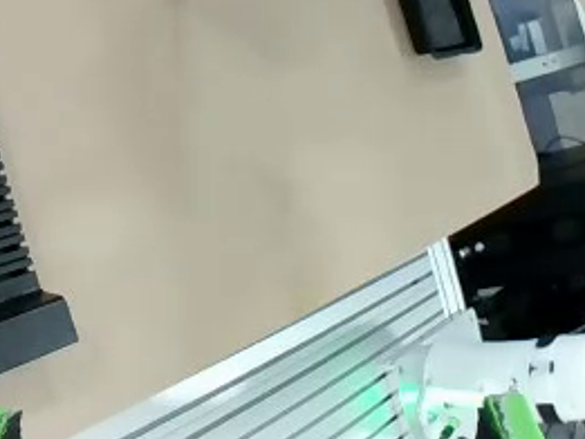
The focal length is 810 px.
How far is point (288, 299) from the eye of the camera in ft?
2.31

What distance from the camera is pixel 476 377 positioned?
1040 millimetres

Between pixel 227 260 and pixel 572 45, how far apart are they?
5.375ft

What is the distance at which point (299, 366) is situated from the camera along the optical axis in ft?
3.03

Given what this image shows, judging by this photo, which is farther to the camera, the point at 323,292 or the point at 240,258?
the point at 323,292

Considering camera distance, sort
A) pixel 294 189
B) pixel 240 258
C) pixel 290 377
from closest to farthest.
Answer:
pixel 240 258 < pixel 294 189 < pixel 290 377

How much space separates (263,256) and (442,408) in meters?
0.48

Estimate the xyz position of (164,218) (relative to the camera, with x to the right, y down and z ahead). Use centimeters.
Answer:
(-9.7, -0.1, 61.6)

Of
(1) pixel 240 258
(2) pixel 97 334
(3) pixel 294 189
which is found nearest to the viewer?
(2) pixel 97 334

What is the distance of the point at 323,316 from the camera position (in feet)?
3.18

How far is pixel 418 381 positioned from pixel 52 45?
69.1cm

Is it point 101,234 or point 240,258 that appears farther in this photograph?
point 240,258

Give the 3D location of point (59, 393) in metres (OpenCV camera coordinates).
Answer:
(-0.154, 0.116, 0.518)

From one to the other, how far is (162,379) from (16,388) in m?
0.12

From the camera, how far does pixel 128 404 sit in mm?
558

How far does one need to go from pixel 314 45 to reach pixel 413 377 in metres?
0.48

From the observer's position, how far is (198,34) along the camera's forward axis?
2.220 feet

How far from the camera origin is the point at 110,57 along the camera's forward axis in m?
0.60

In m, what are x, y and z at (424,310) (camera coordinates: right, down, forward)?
(0.187, 0.129, 1.138)

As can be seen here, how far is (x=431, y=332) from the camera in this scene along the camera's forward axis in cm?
113.5

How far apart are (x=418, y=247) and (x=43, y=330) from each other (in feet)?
1.63

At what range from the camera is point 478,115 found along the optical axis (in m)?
1.04
